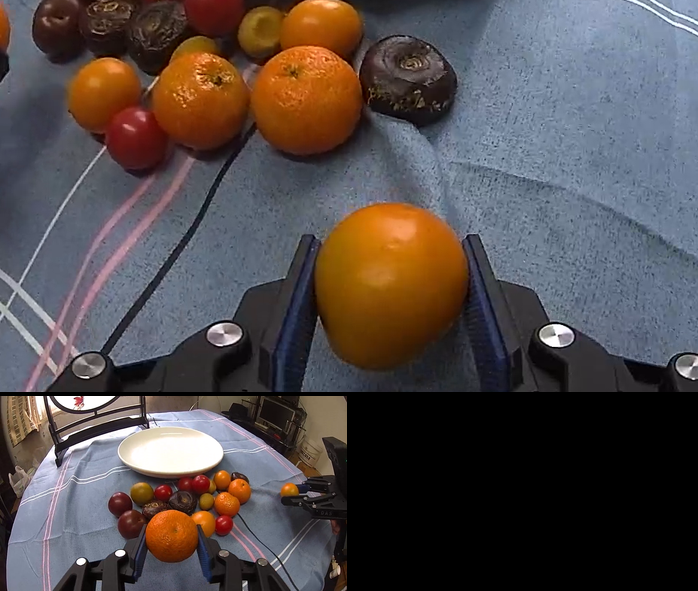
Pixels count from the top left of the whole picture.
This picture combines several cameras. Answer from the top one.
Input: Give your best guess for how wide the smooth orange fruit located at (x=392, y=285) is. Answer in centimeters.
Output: approx. 3.8 centimeters
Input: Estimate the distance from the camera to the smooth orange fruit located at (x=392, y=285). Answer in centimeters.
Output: approx. 9.8 centimeters
